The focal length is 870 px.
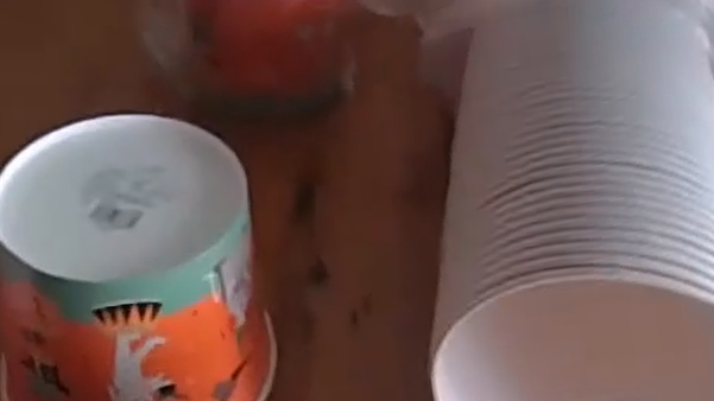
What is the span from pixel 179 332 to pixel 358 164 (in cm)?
27.6

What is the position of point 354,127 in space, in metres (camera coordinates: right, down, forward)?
(-0.003, -0.061, 0.719)

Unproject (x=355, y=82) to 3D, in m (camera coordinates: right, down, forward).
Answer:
(-0.002, -0.105, 0.772)

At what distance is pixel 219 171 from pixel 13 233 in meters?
0.110

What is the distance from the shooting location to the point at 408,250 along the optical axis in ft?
2.024

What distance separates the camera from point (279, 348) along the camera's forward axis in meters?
0.543

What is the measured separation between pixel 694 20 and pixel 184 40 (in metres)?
0.376

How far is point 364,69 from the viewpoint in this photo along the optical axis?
77.3 centimetres

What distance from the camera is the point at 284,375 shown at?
529 millimetres

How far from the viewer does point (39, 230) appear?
426mm

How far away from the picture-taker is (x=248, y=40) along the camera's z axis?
0.670 meters

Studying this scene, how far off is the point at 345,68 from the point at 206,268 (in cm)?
36.3

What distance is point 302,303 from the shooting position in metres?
0.573

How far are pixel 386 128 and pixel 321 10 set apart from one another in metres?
0.114

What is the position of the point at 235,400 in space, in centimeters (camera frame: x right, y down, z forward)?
(-6.9, 11.2, 49.6)

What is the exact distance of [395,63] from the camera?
79.0 cm

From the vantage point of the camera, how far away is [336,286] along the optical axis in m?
0.589
